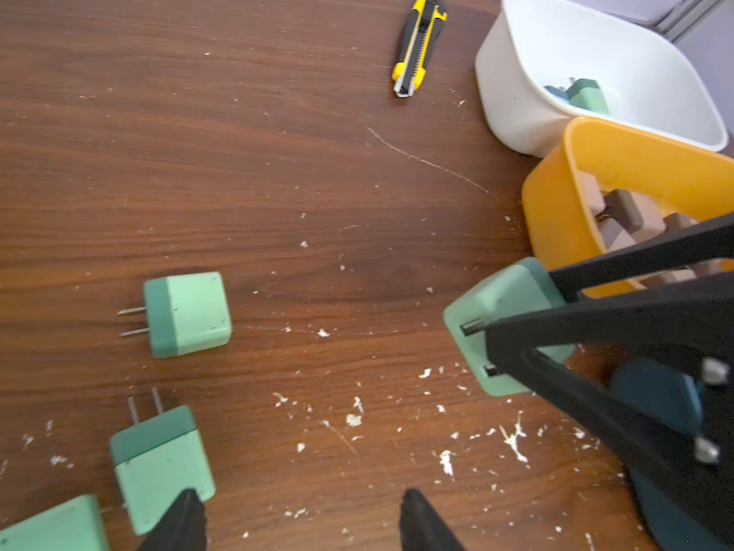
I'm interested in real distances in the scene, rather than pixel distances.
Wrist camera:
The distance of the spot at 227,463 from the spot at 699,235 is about 231 millimeters.
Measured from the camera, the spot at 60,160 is 234 millimeters away.
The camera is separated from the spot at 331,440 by 241 millimeters.
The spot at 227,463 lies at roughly 210 millimeters from the camera.
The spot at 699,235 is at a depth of 156 millimeters.
